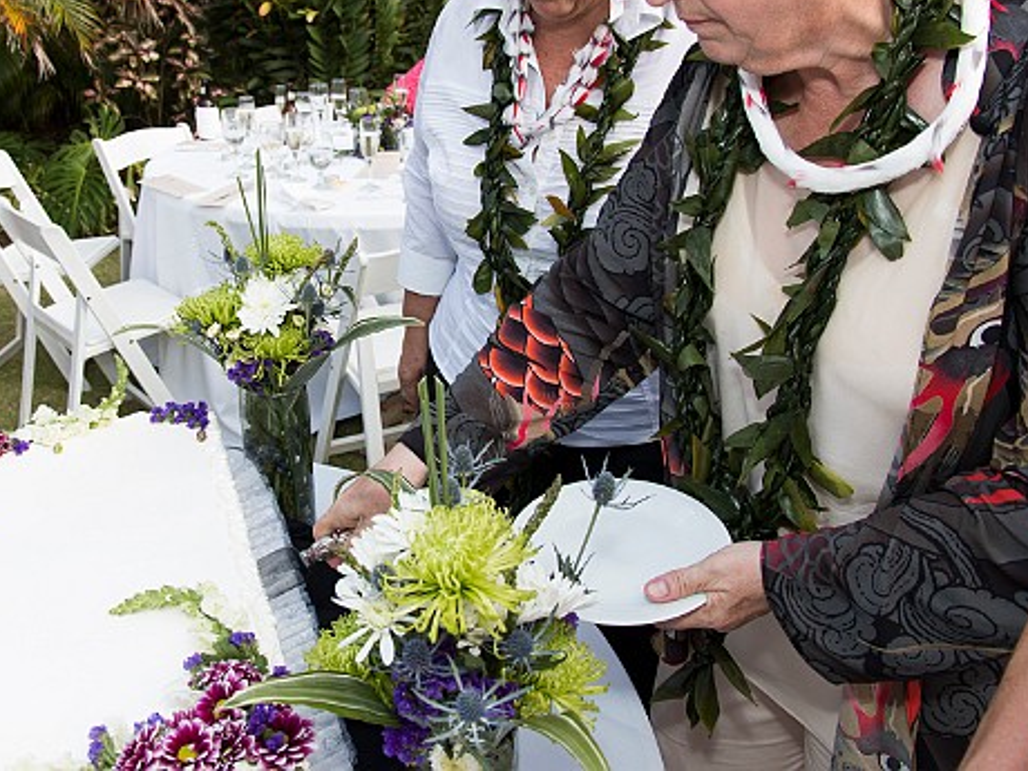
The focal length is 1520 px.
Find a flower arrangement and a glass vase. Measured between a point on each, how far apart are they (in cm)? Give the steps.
Flower arrangement: pixel (275, 345), depth ~ 144.4 cm
Glass vase: pixel (282, 450), depth ~ 150.0 cm
Offset across the image ~ 10.6 cm
Depth offset = 150.0 - 144.4 = 5.6 cm
Straight-line distance = sqrt(offset across the image**2 + depth offset**2) = sqrt(10.6**2 + 5.6**2) = 12.0 cm
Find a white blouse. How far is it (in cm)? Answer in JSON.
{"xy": [532, 175], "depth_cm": 167.7}
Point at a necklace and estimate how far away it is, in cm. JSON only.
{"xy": [839, 222], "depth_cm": 120.6}
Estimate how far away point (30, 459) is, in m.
1.54
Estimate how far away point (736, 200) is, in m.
1.31
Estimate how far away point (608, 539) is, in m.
1.27
